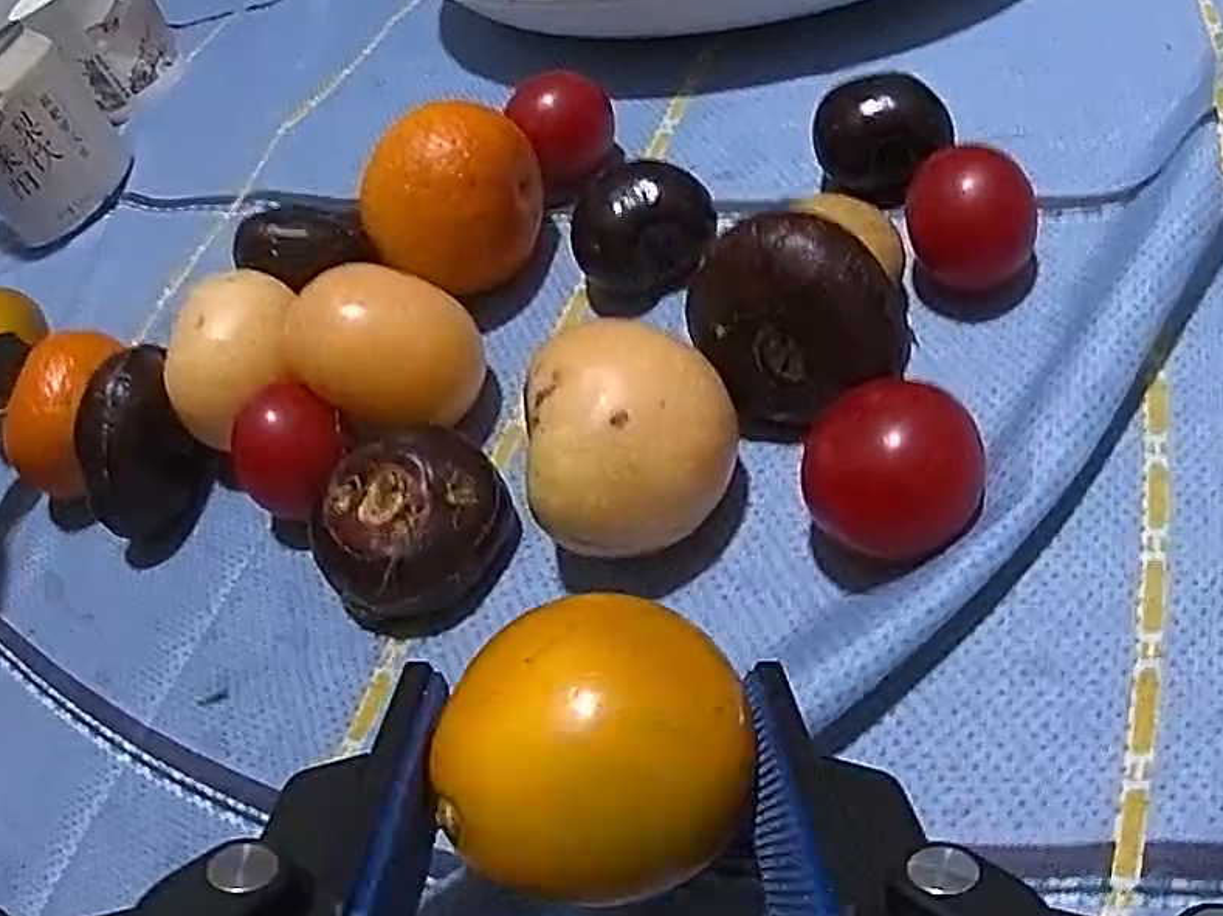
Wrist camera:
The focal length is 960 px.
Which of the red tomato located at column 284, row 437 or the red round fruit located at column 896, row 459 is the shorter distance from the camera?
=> the red round fruit
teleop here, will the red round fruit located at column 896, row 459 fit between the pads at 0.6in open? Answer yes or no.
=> no
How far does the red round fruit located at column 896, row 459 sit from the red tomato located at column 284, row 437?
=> 12.1cm
